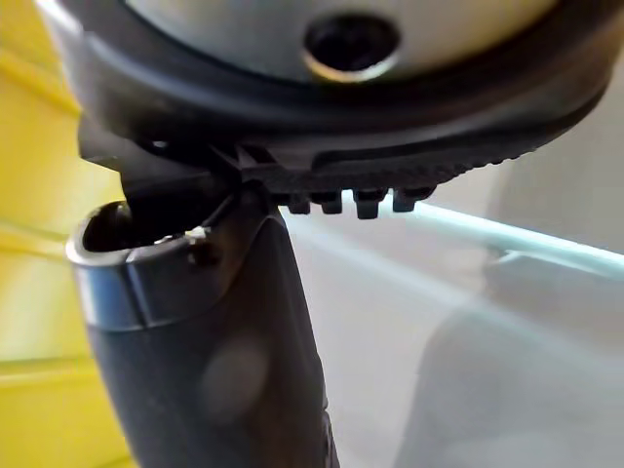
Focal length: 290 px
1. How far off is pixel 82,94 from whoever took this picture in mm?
60 millimetres
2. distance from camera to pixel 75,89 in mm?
60 millimetres
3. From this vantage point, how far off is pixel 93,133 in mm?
71 millimetres
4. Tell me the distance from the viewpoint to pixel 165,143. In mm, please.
68 millimetres
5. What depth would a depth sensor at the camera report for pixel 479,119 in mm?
63 millimetres
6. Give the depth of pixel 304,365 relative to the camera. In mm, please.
72 millimetres
